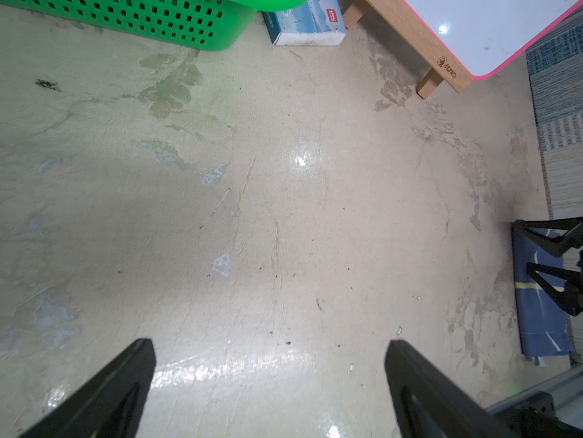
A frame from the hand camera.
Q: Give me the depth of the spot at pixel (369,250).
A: The depth is 28.1 centimeters.
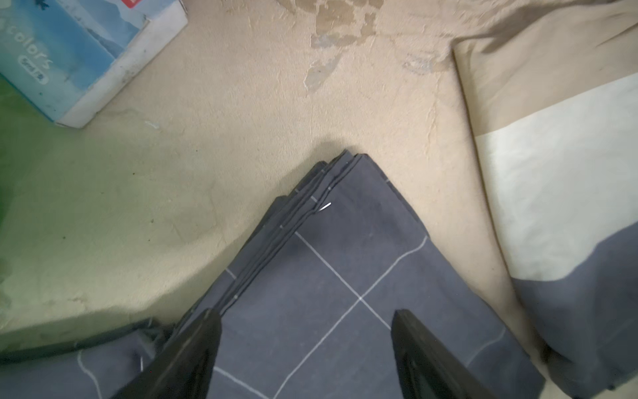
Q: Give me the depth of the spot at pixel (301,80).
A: The depth is 15.2 centimeters.
